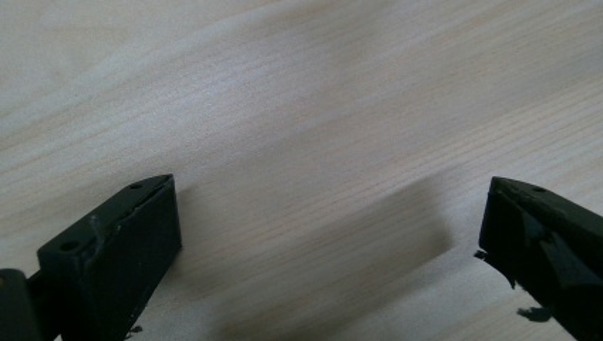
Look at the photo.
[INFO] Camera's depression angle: 83 deg
